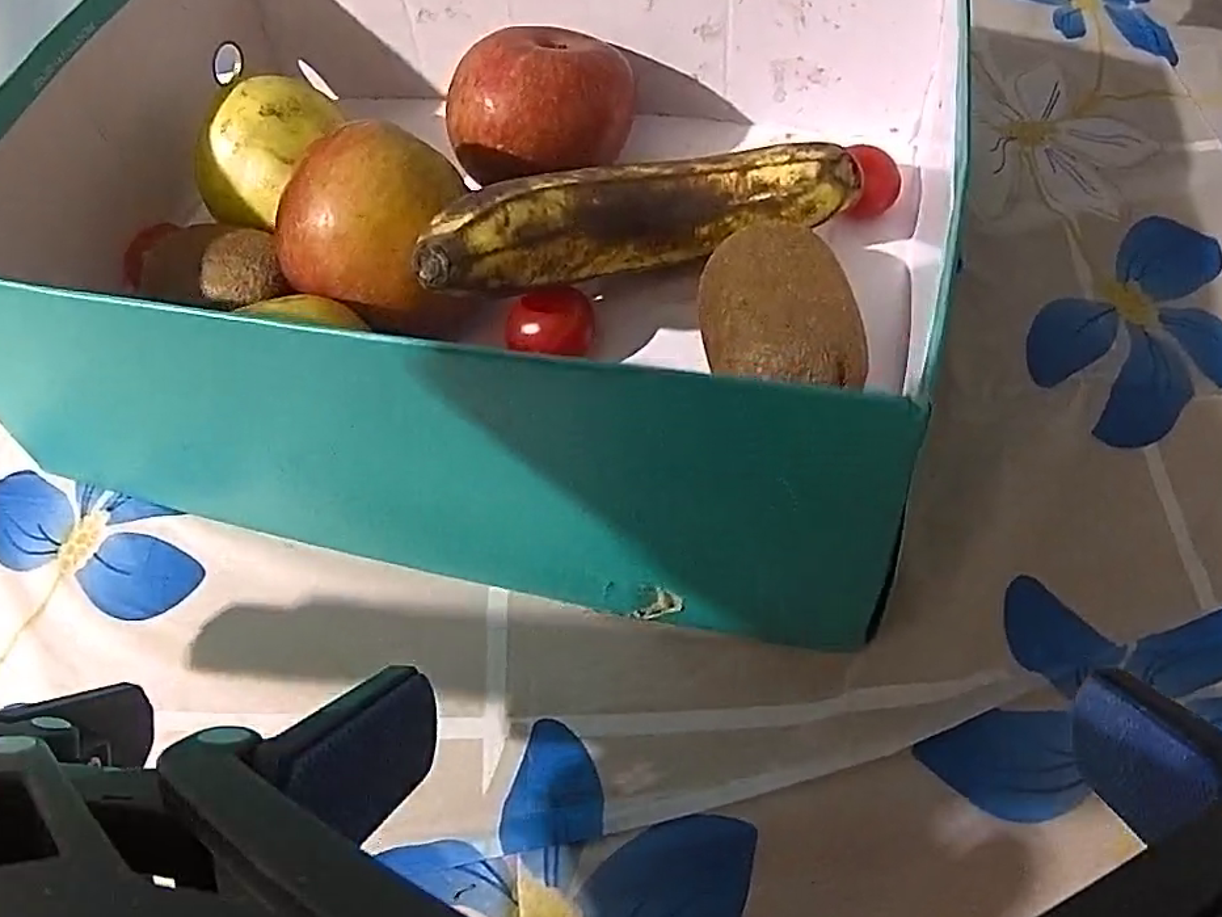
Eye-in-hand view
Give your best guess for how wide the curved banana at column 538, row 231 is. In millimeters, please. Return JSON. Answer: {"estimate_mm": 32}
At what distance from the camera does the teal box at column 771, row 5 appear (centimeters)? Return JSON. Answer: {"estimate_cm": 31.5}
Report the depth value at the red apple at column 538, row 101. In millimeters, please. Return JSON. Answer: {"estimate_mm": 291}
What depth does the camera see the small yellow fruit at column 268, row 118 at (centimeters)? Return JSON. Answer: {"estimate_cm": 28.7}
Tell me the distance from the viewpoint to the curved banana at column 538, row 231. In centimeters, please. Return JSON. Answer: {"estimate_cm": 25.1}
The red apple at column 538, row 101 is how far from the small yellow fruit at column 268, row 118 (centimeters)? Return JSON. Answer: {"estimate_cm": 9.5}
